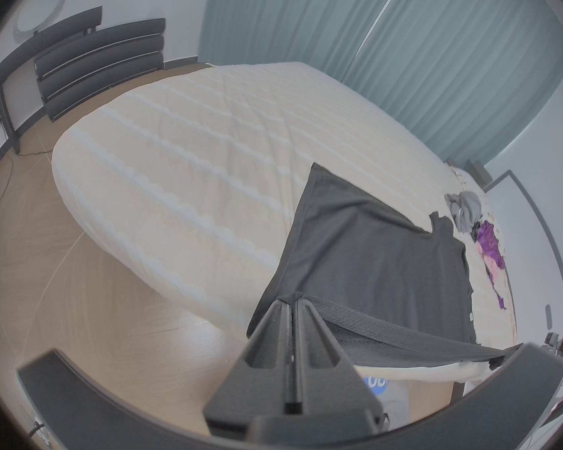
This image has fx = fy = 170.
Based on this photo, what's the distance between the spot at pixel [166, 241] and the spot at pixel [196, 187]?
a. 2cm
b. 5cm
c. 15cm
d. 8cm
d
How far away from the viewer does the spot at pixel [406, 81] sit?
a. 90cm
b. 173cm
a
How much more remote from the camera is the spot at pixel [202, 145] than the spot at pixel [136, 222]?
a. 8cm
b. 6cm
a
